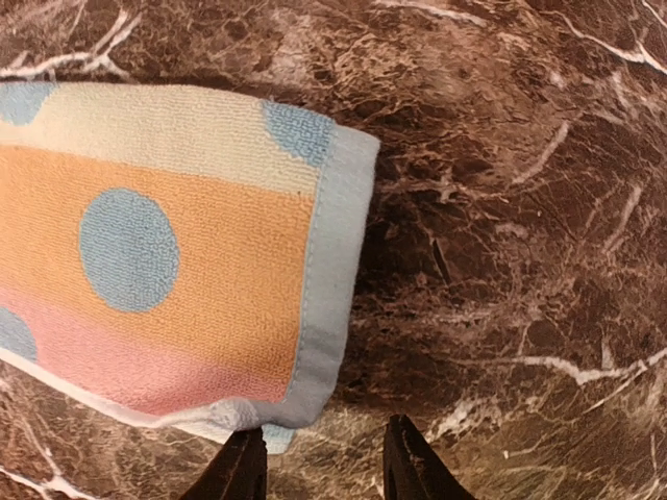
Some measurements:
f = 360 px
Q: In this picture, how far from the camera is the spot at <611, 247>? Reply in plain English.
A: Depth: 0.124 m.
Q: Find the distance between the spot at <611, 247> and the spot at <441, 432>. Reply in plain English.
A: About 0.111 m, straight-line.
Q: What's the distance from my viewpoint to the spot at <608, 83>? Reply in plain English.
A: 0.120 m.
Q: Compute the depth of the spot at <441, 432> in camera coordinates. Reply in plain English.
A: Roughly 0.128 m from the viewpoint.
